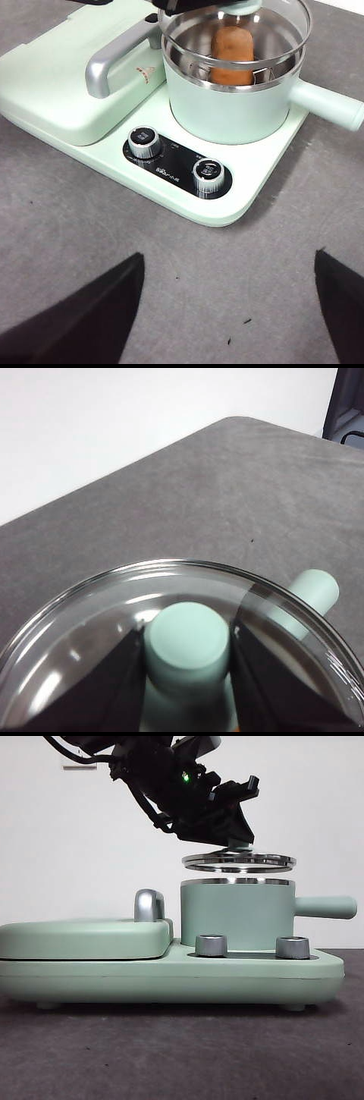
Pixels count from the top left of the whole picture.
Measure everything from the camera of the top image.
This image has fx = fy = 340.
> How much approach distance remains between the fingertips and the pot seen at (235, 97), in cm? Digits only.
24.5
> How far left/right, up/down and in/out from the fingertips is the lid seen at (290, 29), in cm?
right: 7.0; up: 9.1; forward: 31.9
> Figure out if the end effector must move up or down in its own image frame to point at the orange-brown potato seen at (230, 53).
up
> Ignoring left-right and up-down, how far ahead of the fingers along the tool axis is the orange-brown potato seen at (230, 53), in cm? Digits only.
28.6
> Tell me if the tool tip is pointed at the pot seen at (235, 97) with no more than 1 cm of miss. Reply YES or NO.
NO
